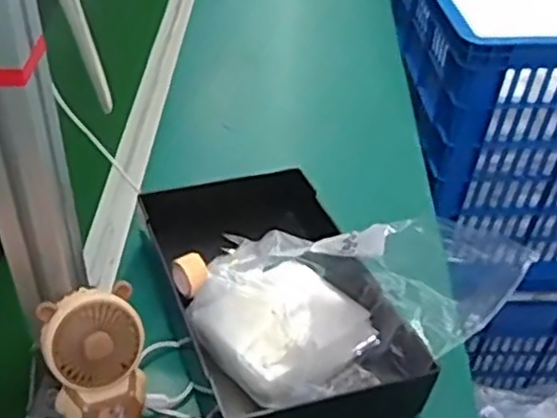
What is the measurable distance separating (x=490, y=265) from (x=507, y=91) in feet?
1.055

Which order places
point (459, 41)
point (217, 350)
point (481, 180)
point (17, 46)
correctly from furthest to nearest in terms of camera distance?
point (481, 180), point (459, 41), point (217, 350), point (17, 46)

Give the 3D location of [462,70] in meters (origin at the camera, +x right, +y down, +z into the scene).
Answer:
(0.223, -0.168, 0.903)

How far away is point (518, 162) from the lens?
0.987m

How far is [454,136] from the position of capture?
3.157ft

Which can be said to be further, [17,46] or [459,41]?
[459,41]

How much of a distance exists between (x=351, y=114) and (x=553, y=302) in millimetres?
472

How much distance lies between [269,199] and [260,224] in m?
0.025

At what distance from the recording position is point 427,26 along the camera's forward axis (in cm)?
105.6

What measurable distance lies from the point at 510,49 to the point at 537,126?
0.140 m

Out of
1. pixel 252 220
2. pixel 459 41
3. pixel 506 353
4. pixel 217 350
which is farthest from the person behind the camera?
pixel 506 353

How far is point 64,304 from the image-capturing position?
44.3 cm

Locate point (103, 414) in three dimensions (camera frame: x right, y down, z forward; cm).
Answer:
(-12.1, 14.1, 45.1)

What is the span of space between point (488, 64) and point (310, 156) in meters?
0.495

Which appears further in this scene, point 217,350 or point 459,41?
point 459,41

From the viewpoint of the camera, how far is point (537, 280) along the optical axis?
112.9cm

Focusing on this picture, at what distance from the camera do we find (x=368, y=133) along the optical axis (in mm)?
1313

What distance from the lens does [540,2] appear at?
1265 millimetres

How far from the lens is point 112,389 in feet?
1.493

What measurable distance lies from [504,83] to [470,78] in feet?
0.142

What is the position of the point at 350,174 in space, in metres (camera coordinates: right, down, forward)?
(0.132, -0.063, 1.330)

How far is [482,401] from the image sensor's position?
75.0 centimetres

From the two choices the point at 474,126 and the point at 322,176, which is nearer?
the point at 474,126
